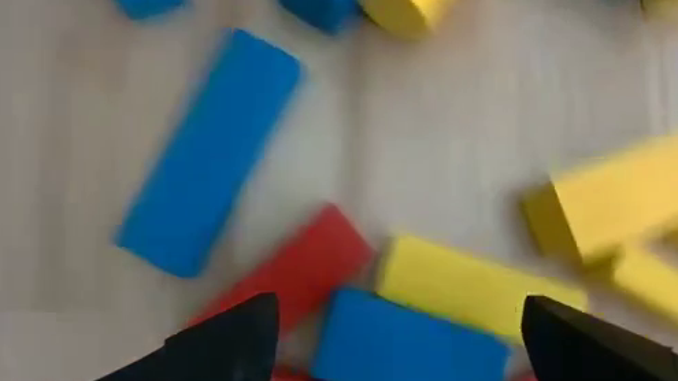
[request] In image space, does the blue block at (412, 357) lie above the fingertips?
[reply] no
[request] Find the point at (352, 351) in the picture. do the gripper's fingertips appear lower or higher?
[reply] higher
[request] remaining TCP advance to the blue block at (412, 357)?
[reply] 1.0 in
